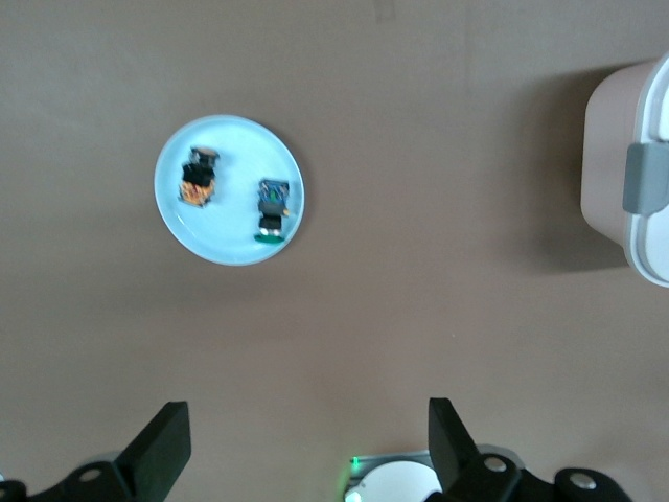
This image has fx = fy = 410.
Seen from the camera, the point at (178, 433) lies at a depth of 13.9 centimeters.
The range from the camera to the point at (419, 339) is 58.5 centimeters.
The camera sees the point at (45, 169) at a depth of 50.7 centimeters.
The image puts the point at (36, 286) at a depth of 55.9 centimeters.
